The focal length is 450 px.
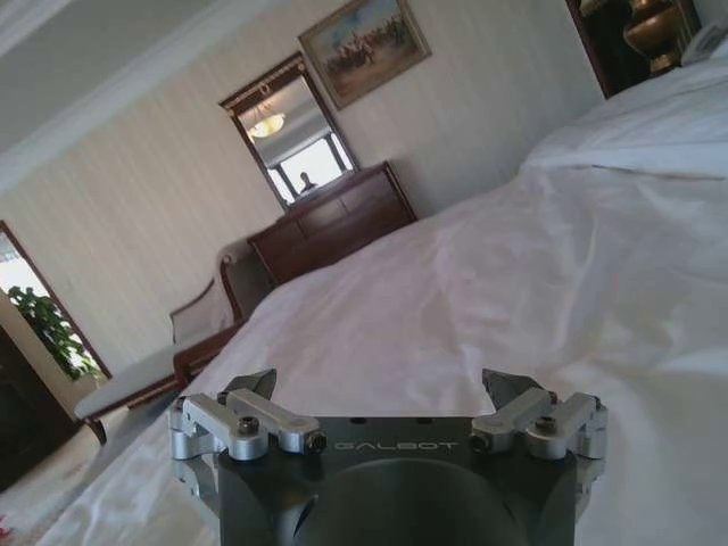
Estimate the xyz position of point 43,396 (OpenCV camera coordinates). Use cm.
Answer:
(-311.2, 117.9, 436.0)

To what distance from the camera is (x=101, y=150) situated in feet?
12.103

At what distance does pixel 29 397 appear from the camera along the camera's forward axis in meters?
4.218

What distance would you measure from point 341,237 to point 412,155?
0.881 m

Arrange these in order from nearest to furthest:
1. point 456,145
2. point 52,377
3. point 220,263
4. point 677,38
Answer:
point 677,38, point 220,263, point 456,145, point 52,377

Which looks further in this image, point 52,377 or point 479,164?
point 52,377

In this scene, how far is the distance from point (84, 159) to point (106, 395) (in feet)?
6.440

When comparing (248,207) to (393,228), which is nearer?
(393,228)

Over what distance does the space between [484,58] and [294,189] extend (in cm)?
170.7

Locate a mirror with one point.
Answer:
[290, 137]

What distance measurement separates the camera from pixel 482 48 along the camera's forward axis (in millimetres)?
3177

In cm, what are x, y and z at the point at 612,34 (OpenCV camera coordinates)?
(168.8, -161.7, 294.0)

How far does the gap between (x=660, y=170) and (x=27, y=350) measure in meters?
5.474

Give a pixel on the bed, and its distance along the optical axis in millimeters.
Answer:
[638,216], 601 millimeters

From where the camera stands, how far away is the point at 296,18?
3.270 meters

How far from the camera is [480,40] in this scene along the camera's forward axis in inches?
124.66

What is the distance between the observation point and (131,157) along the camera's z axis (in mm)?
3676

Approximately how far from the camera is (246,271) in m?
3.351

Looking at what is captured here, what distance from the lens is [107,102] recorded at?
3.525 metres

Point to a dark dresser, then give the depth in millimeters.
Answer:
[330, 226], 3159 millimeters

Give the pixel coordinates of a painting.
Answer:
[364, 47]
